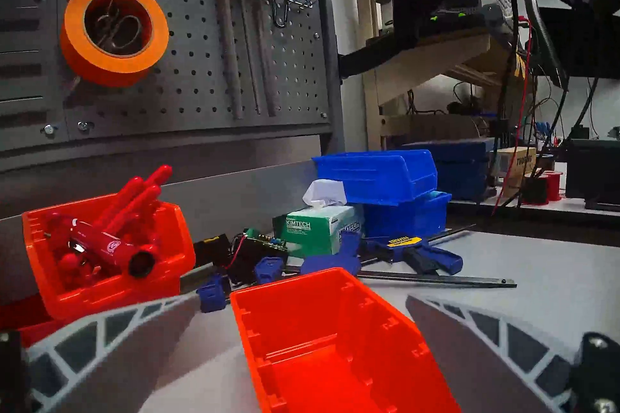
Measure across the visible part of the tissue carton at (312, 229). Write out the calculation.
Real span ≈ 14.0 cm
Endpoints: (280, 235), (361, 222)
Span in the image = √((361 − 280)² + (235 − 222)²) = 82 px
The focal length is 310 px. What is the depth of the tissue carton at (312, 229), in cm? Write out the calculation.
Distance = focal length × real span ÷ span in the image = 310 × 14.0 ÷ 82 = 52.9 cm
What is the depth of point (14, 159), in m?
0.273
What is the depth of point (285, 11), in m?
0.495
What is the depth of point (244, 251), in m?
0.432
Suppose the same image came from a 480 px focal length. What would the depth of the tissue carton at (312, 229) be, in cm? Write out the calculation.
Distance = focal length × real span ÷ span in the image = 480 × 14.0 ÷ 82 = 82.0 cm
